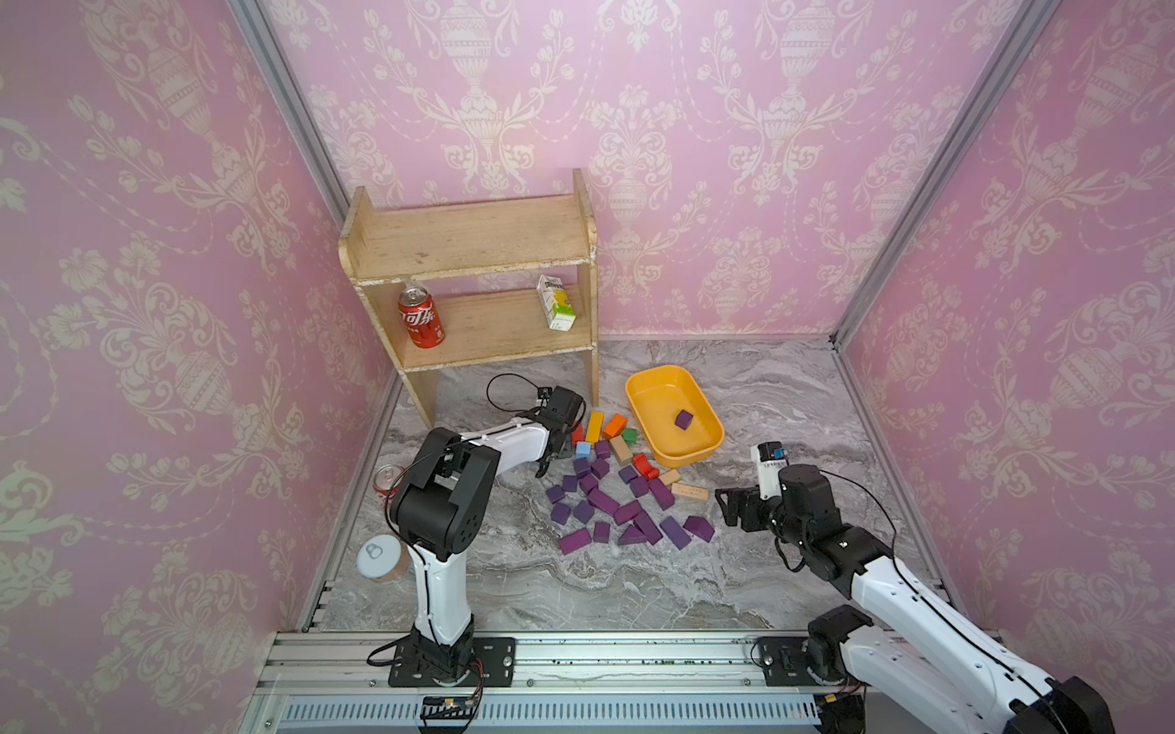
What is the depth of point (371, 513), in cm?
92.5
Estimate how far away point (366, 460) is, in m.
1.05
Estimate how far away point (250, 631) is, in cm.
72.8
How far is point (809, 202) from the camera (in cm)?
96.0
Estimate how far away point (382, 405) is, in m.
1.15
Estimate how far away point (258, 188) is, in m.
0.74
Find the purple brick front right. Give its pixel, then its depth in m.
(678, 536), 0.887 m
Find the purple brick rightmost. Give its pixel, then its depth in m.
(699, 526), 0.880 m
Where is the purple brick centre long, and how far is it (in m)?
(603, 502), 0.925 m
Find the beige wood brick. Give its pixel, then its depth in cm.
(621, 449), 98.9 cm
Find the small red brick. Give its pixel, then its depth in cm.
(641, 462), 98.9 cm
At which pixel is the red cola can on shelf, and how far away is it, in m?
(419, 312), 0.839 m
